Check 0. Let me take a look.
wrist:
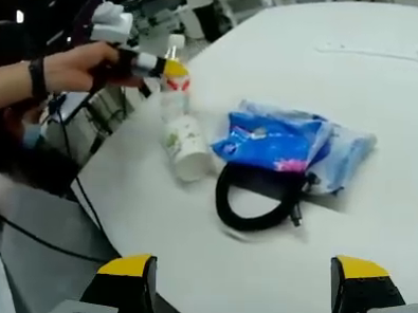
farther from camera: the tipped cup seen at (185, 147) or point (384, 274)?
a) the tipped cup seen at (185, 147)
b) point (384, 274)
a
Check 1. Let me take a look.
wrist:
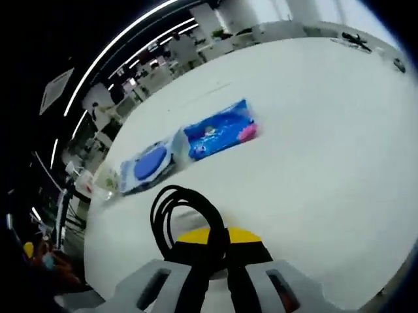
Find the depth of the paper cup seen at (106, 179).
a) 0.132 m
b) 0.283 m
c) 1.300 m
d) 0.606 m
b
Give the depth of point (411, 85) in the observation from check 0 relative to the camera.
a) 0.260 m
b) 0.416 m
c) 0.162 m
a
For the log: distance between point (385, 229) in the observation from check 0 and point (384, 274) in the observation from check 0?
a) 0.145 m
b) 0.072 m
a
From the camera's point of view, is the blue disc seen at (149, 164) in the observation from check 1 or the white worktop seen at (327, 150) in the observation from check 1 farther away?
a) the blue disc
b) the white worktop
a
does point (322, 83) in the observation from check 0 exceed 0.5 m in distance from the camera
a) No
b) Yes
a
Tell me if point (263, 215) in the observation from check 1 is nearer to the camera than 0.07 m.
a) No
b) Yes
a
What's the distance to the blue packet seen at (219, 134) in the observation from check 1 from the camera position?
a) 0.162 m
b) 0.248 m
b
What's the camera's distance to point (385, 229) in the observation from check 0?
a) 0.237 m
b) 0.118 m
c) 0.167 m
c
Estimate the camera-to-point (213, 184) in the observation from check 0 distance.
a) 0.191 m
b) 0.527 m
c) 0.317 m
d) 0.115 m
c
